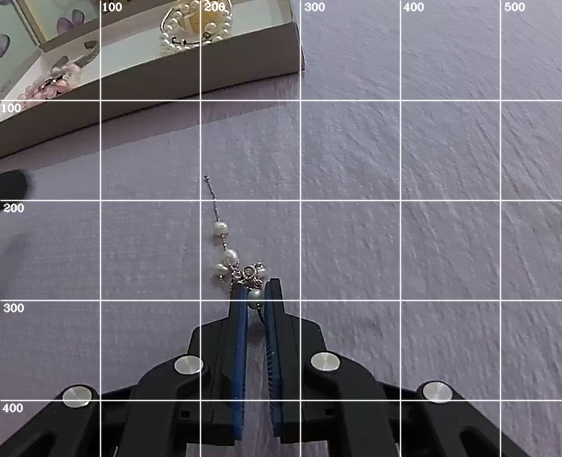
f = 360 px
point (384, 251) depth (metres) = 0.133
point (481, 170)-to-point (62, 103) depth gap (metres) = 0.068
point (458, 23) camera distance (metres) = 0.229
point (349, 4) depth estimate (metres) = 0.278
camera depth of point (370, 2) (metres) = 0.274
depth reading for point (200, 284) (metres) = 0.140
